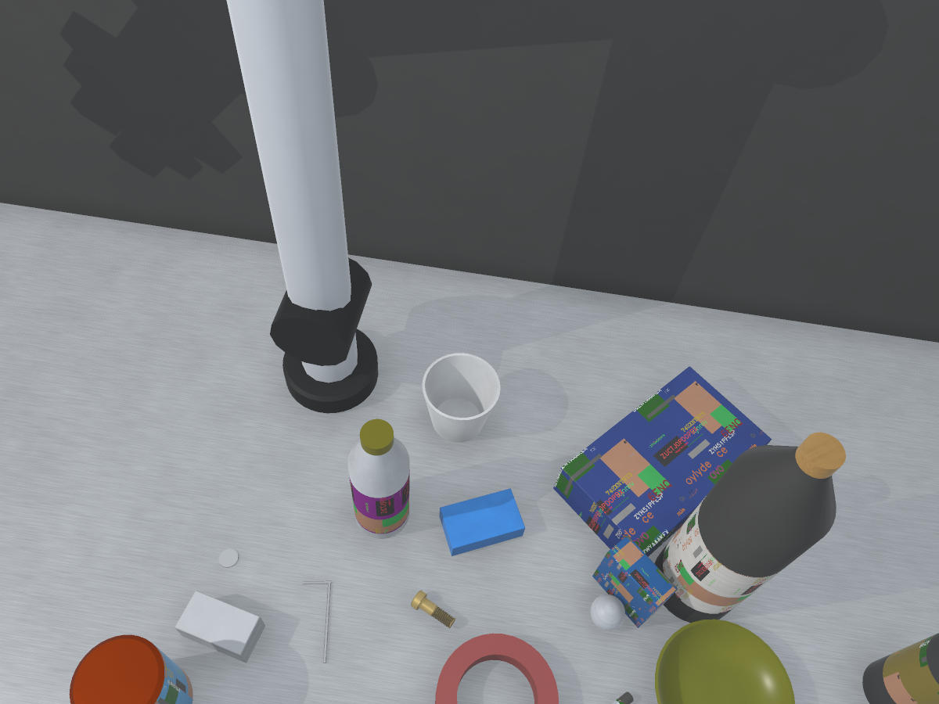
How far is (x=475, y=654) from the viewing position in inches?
29.23

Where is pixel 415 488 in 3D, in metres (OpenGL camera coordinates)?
(-0.060, -0.151, -0.858)

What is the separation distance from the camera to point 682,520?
0.803 meters

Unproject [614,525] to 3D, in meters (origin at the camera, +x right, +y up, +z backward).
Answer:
(0.149, -0.178, -0.794)

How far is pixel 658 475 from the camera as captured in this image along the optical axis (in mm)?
824

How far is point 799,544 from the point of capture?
0.602 meters

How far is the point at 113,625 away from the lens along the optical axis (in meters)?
0.758

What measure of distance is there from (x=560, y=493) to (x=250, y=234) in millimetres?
531

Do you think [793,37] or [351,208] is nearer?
[793,37]

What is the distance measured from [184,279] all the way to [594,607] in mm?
643

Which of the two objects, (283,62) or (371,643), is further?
(371,643)

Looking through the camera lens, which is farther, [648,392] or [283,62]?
[648,392]

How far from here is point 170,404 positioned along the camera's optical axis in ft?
2.938

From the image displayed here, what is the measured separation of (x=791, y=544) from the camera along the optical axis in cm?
60.2

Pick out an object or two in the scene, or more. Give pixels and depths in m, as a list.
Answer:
- cup (460,395): 0.918 m
- coin (228,558): 0.800 m

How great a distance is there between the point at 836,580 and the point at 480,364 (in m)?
0.449

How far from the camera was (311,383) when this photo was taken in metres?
0.883

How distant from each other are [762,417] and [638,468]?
212mm
